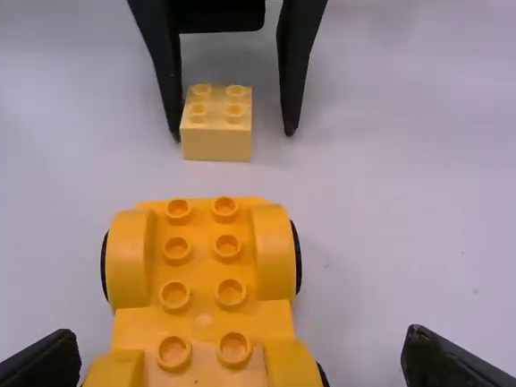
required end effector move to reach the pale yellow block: left by 1.1 cm, up by 3.3 cm, forward by 9.2 cm
